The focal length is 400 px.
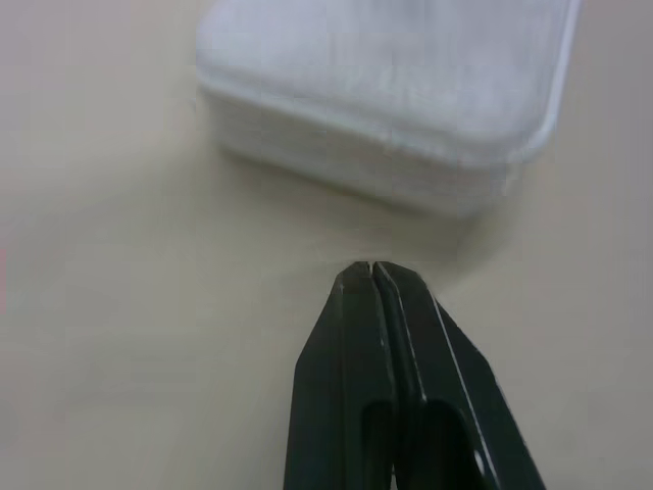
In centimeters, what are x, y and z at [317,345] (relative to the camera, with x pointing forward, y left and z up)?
(6.7, 0.1, -1.6)

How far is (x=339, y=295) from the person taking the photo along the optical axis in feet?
0.245

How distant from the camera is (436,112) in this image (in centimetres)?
8.1

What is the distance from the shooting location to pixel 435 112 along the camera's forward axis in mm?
81

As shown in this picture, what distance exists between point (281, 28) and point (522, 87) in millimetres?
54

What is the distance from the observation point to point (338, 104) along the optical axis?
0.276 feet

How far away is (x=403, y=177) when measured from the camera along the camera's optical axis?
9.5 centimetres

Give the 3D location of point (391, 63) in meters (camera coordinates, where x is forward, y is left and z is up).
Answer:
(0.085, -0.014, 0.039)

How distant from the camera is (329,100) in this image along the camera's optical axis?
8.4 centimetres

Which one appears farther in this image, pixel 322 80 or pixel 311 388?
pixel 322 80

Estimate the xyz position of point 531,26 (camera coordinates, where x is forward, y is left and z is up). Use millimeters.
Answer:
(92, -48, 51)

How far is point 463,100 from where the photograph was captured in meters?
0.082

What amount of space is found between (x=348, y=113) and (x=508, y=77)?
0.115ft

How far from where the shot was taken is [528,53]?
88mm

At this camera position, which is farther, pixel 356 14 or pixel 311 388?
pixel 356 14

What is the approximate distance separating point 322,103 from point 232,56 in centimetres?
2.3

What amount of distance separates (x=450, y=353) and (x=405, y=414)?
0.012 m

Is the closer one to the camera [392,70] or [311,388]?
[311,388]

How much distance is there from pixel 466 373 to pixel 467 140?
0.046 m

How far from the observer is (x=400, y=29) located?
90 mm
